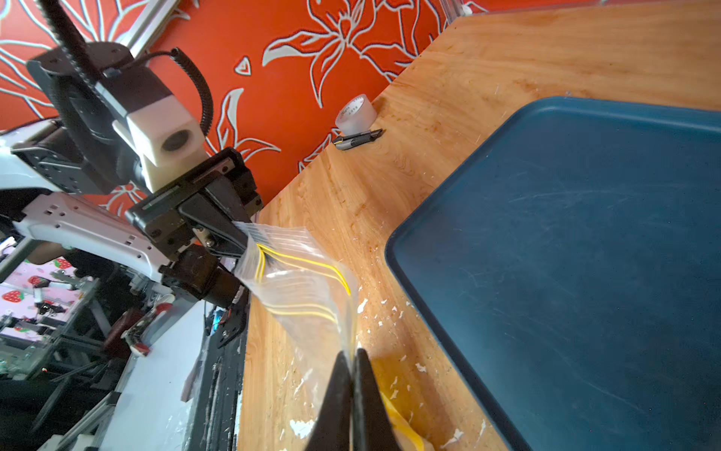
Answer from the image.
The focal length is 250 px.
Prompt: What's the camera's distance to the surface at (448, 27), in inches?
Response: 25.0

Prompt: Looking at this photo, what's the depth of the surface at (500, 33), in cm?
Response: 46.6

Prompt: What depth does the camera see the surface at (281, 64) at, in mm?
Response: 615

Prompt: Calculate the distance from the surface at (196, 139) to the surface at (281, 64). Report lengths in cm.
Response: 51.8

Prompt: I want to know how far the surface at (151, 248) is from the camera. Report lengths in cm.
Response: 42.5

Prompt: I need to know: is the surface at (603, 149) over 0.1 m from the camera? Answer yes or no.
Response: yes

